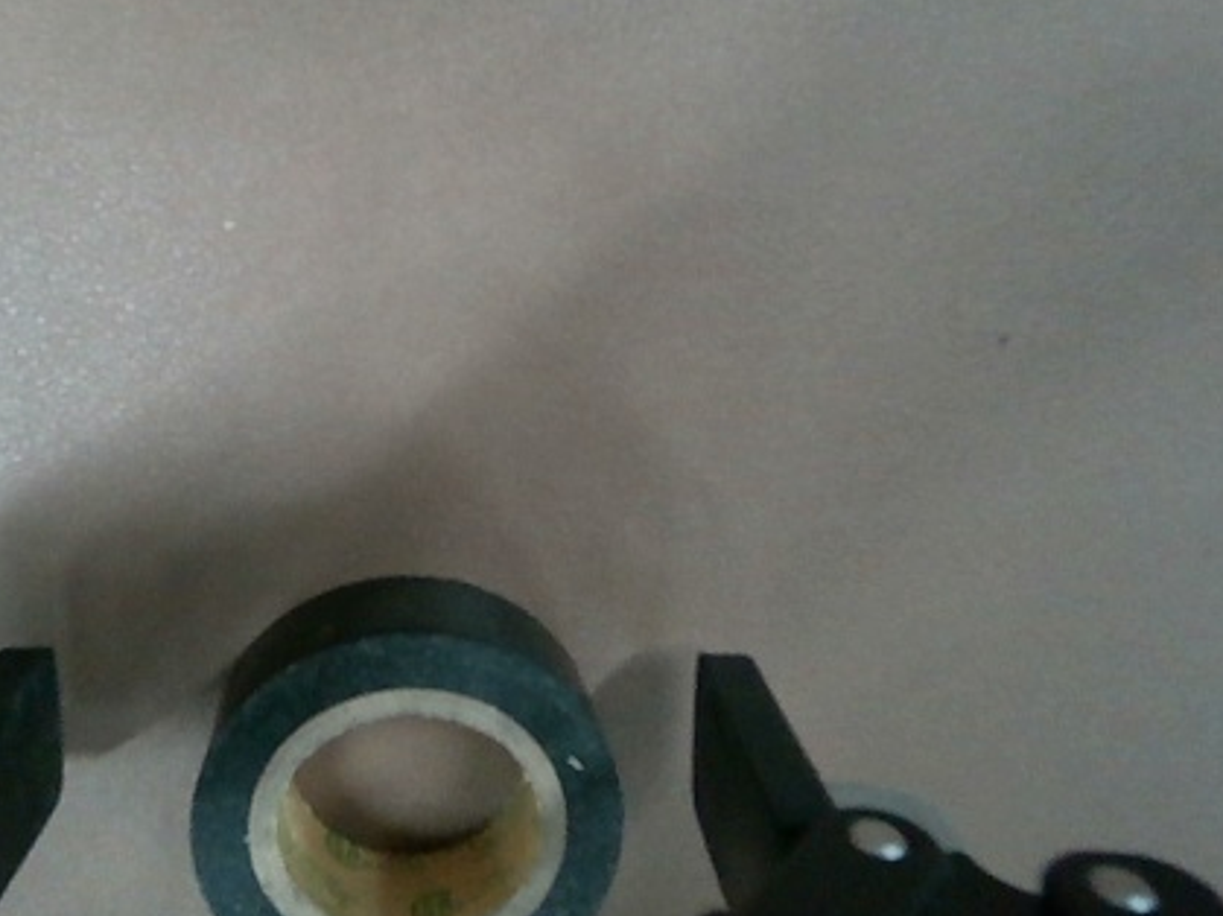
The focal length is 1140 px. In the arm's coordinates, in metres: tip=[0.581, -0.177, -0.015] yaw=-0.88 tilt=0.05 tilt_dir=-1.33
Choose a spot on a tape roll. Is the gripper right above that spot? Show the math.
Tape roll: at (474, 911)
Going straight down, the gripper lands at: (376, 731)
Offset right in the picture ≈ 0.013 m
Offset up in the picture ≈ -0.014 m
Picture right, in the arm's axes = (cos(yaw), sin(yaw)) = (cos(-0.88), sin(-0.88)) = (0.637, -0.771)
Picture up, in the arm's axes = (-sin(yaw), cos(yaw)) = (0.771, 0.637)
Move = offset right × picture right + offset up × picture up = 0.013 × (0.637, -0.771) + (-0.014) × (0.771, 0.637) = (-0.003, -0.019) m
Goal = tip + move = (0.581, -0.177) + (-0.003, -0.019) = (0.578, -0.196) m
Length of the move = √((-0.003)² + (-0.019)²) = 0.019 m
Lined up (within 0.02 m)? 0.019 < 0.02, so yes
